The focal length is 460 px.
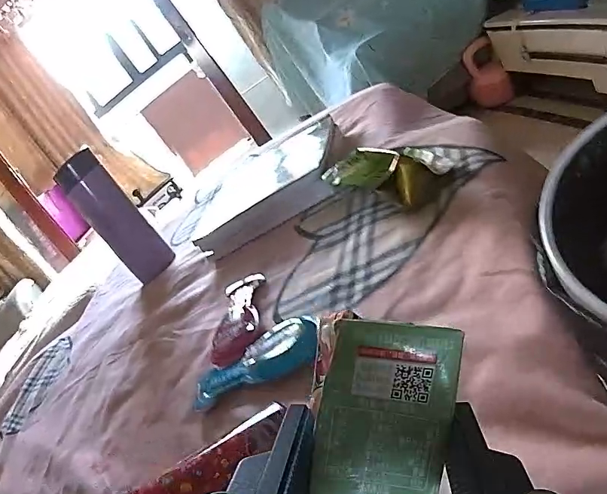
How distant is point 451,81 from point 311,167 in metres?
1.37

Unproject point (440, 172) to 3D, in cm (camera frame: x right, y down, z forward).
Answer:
(9.4, -5.3, 31.1)

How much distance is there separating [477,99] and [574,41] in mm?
568

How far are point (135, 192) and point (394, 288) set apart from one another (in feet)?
12.92

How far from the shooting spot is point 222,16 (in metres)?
2.29

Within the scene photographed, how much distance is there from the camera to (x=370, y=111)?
1.856ft

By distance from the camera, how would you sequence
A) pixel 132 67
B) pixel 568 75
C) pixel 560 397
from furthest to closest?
1. pixel 132 67
2. pixel 568 75
3. pixel 560 397

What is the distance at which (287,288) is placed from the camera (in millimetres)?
348

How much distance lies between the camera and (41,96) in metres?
3.34

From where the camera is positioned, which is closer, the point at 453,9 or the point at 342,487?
the point at 342,487

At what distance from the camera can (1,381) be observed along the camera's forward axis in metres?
1.59

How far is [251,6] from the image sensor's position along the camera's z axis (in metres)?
2.21

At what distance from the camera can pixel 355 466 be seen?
0.10 m

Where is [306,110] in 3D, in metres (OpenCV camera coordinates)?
(0.004, -0.694, 2.297)

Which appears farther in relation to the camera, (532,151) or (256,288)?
(532,151)

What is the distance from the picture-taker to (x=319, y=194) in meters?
0.43

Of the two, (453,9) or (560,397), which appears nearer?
(560,397)

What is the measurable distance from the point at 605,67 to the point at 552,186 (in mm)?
1150

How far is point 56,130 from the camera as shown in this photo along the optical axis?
348.0 centimetres

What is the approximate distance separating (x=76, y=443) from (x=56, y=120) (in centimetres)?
383.7

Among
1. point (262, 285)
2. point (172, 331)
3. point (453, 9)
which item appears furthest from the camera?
point (453, 9)

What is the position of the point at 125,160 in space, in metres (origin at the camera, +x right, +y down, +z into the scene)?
(-1.548, -0.763, 3.761)

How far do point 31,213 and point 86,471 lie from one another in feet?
8.74
